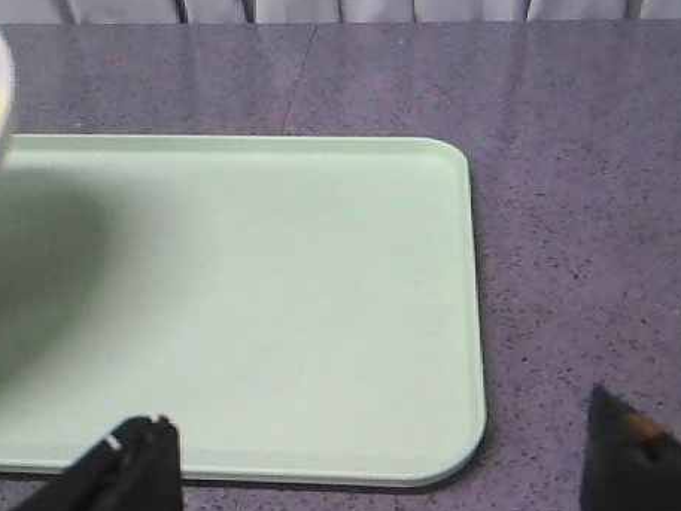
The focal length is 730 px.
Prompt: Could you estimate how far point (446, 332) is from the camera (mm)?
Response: Roughly 362 mm.

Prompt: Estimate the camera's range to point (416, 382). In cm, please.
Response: Roughly 33.9 cm.

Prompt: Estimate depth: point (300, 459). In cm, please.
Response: Roughly 31.0 cm.

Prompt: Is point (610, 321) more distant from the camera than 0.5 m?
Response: Nope.

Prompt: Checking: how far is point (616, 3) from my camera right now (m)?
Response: Roughly 0.672 m.

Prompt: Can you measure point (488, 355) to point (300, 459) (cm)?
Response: Roughly 10.5 cm.

